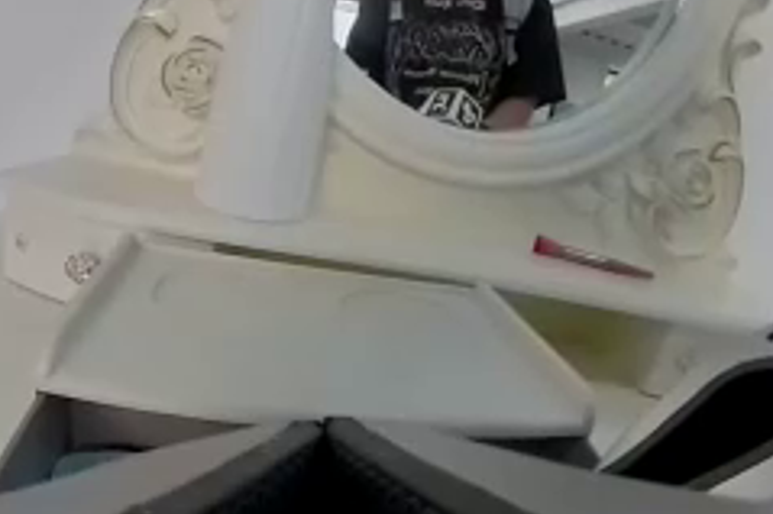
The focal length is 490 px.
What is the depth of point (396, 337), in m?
0.249
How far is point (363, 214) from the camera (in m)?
0.438
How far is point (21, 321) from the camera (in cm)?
31.3
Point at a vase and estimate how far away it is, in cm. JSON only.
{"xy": [266, 134], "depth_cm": 33.7}
